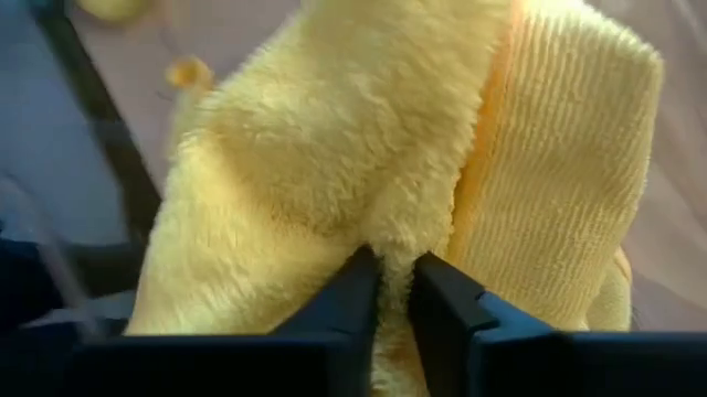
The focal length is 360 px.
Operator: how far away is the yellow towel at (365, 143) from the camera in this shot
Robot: around 9.5cm
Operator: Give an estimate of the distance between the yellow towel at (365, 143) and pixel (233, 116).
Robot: around 4.1cm
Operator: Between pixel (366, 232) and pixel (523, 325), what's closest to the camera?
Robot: pixel (523, 325)
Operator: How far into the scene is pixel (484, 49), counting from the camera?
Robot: around 8.8cm
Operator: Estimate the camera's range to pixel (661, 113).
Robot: around 14.5cm
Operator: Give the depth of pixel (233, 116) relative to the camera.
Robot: around 10.5cm
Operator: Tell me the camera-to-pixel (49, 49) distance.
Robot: around 20.7cm
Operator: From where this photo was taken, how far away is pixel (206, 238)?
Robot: around 10.2cm
